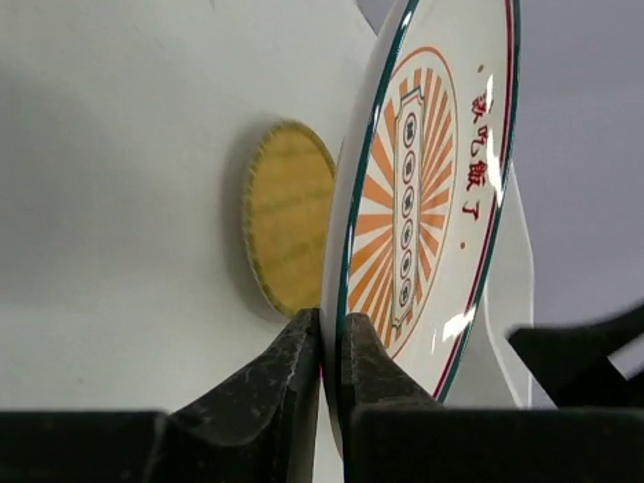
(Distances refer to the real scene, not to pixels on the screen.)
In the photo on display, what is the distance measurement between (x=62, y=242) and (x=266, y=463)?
10.75 inches

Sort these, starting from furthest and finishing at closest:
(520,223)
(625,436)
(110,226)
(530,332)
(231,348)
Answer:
(520,223) > (231,348) > (530,332) > (110,226) > (625,436)

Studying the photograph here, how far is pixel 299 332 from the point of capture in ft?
0.40

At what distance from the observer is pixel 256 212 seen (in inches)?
17.22

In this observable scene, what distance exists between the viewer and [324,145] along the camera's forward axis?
0.53m

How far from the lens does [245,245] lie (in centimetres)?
41.5

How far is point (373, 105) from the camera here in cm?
13.4

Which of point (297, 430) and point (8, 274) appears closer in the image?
point (297, 430)

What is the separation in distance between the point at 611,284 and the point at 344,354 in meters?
0.86

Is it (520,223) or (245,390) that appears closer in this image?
(245,390)

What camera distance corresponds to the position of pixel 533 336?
14.02 inches

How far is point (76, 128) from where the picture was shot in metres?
0.31

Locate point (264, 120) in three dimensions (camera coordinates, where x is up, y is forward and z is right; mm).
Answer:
(106, 481, -49)

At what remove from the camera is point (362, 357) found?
106 millimetres

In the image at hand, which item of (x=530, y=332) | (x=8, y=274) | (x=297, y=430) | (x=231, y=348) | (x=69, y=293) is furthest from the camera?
(x=231, y=348)

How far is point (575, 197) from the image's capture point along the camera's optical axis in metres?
0.89

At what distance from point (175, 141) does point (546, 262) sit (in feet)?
2.31

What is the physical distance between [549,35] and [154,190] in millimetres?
677

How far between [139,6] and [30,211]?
15.8cm

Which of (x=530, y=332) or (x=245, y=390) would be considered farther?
(x=530, y=332)

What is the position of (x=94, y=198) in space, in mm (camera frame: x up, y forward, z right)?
(24, 318, -130)

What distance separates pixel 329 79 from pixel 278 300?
0.905 ft

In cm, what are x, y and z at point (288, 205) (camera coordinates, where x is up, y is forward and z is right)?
(3.2, 49.0, -3.0)
